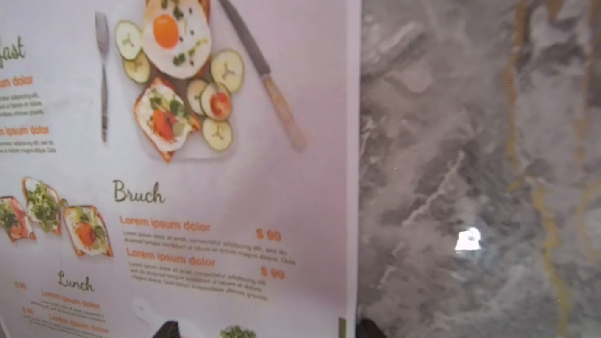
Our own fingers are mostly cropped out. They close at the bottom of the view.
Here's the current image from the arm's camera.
[INFO] TCP correction for the DIM SUM INN menu seen at (123, 72) (cm; positive means right and up): (-5, 7)
[INFO] gripper advance needed to reach the DIM SUM INN menu seen at (123, 72) (cm): 4
